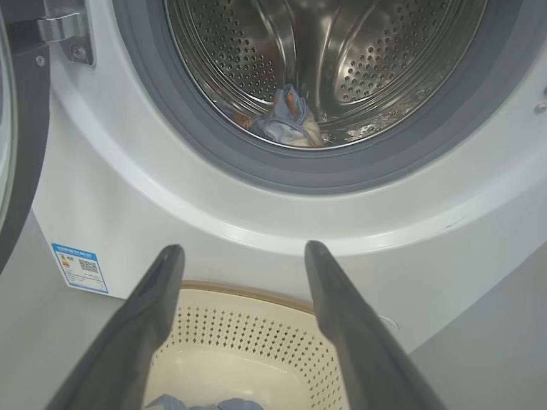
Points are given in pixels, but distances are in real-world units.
* **est. distance the spot at (176, 203) to the spot at (421, 119):** 0.263 m.
* **additional distance the spot at (242, 344) beyond the spot at (44, 47):** 0.265 m.
* **closest to lens, the spot at (421, 119) or the spot at (125, 7):** The spot at (125, 7).
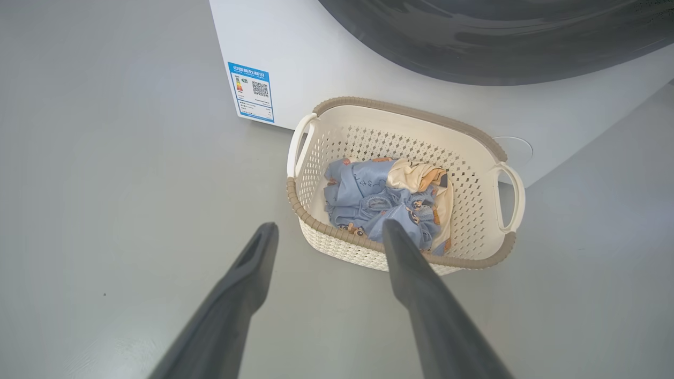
* **est. distance the spot at (532, 241) to the spot at (427, 90):** 0.333 m.
* **additional distance the spot at (532, 241) beyond the spot at (342, 28):** 0.150 m.
* **closest to lens, the spot at (289, 126) or the spot at (427, 90):** The spot at (427, 90).
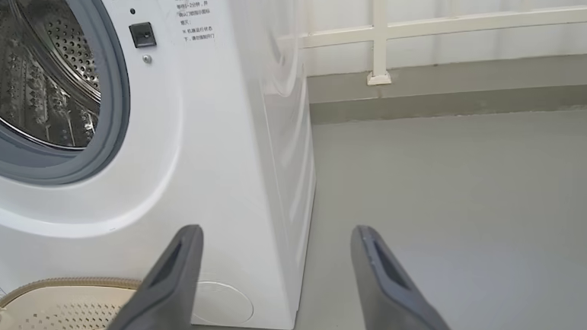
* **est. distance the spot at (533, 291) to the spot at (583, 221):** 0.214 m.
* **additional distance the spot at (494, 134) beyond the spot at (583, 221):** 0.297 m.
